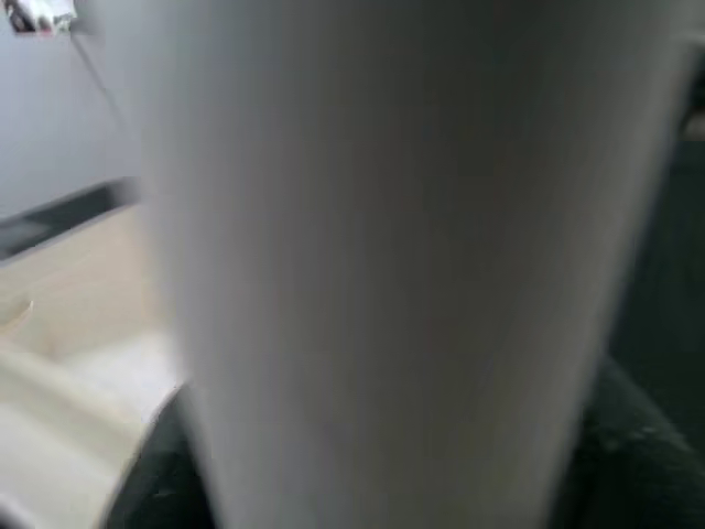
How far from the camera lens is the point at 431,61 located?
0.043m

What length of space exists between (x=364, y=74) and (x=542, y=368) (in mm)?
45

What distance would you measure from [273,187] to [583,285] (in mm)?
42

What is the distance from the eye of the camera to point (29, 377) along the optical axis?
27.3 cm

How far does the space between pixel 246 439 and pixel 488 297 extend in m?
0.041

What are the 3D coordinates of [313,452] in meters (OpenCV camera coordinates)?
(-0.006, 0.028, 0.063)

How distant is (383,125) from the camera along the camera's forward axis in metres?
0.045

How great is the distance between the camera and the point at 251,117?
0.048 metres

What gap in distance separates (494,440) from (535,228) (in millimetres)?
31

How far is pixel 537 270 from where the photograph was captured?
0.054m

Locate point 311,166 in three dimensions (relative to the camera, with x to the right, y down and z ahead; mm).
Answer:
(-4, -10, 48)

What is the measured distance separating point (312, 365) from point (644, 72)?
0.167ft

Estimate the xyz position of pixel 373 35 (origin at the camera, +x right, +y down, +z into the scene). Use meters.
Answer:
(0.002, -0.021, 0.043)

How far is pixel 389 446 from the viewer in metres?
0.062

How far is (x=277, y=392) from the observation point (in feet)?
0.199

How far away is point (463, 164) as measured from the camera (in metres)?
0.047

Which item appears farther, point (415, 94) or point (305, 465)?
point (305, 465)

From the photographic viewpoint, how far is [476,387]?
0.192 ft
